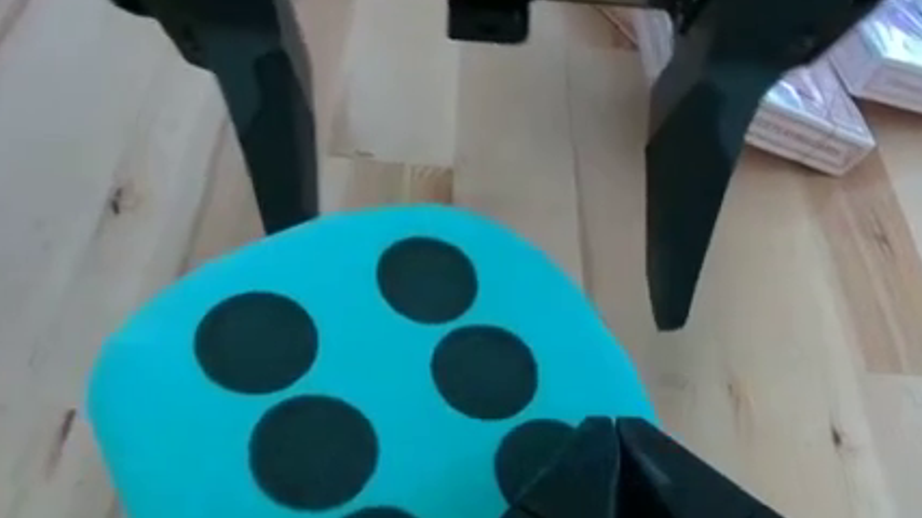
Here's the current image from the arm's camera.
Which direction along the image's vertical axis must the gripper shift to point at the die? Up.
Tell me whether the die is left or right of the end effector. Left.
